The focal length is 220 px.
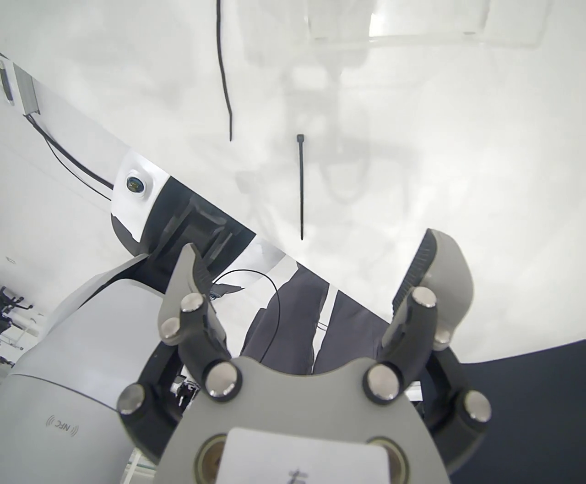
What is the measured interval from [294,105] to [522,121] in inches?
5.26

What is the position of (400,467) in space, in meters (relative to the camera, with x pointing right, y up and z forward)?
(0.021, -0.052, 0.044)

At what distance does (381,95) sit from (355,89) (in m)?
0.015

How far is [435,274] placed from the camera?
84 mm

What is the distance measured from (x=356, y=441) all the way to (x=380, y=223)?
160 mm

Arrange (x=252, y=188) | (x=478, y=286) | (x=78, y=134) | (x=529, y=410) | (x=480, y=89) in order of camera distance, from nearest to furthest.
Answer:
(x=480, y=89), (x=252, y=188), (x=478, y=286), (x=529, y=410), (x=78, y=134)

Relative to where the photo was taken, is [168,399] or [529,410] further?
[529,410]

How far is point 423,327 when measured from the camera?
2.82 inches

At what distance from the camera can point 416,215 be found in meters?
0.177

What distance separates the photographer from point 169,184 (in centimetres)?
61.9

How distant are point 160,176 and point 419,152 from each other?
25.58 inches

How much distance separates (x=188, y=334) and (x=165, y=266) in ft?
2.511

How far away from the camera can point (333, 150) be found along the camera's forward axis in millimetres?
151

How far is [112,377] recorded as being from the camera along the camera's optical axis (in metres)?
0.293

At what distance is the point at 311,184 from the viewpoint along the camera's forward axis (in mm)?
172

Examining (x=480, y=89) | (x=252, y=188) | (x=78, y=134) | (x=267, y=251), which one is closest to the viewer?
(x=480, y=89)

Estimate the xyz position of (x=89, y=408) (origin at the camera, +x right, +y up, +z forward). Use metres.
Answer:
(-0.288, -0.236, 0.253)

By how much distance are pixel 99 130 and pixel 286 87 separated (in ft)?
3.983

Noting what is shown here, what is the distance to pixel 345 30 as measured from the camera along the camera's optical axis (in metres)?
0.107

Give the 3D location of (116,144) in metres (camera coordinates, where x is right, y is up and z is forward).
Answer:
(-0.838, 0.389, 0.912)

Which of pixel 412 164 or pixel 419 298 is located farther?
pixel 412 164

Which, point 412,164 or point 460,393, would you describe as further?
point 412,164

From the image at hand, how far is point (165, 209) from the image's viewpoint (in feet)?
2.311
